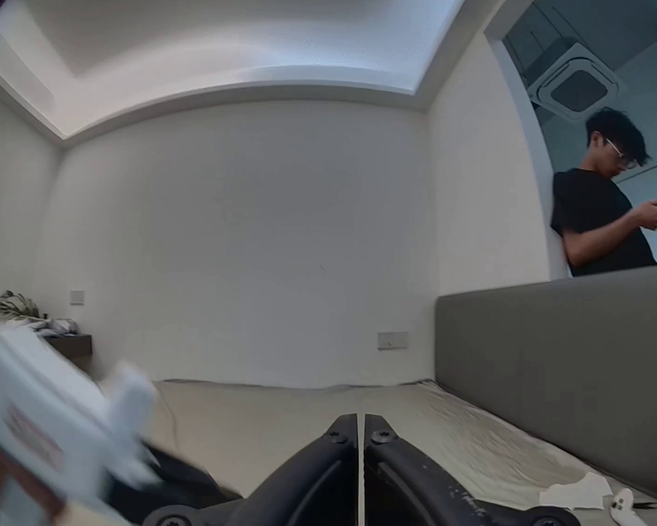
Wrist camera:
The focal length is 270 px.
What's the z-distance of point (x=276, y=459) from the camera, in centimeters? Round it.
60
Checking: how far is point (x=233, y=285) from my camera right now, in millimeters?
1438
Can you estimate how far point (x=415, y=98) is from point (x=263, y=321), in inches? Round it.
70
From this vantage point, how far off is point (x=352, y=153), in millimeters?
1619
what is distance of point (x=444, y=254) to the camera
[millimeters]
1443
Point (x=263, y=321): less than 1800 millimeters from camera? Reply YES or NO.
YES.
